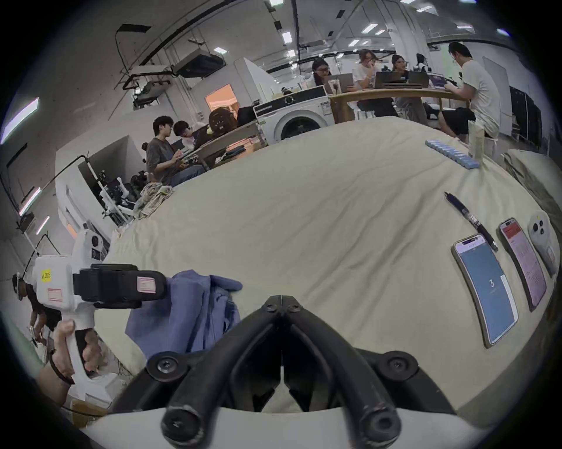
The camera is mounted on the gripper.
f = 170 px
(1) is the spot at pixel (239,274) nearer to camera compared to the spot at pixel (243,122)
True or false?
Solution: true
(2) Looking at this photo, is the spot at pixel (241,88) farther from the camera than the spot at pixel (259,124)? True or false?
Solution: true
(3) How much deeper does the spot at pixel (198,170) sit in the image than the spot at pixel (300,285)? Roughly is fine.
Solution: around 52 inches
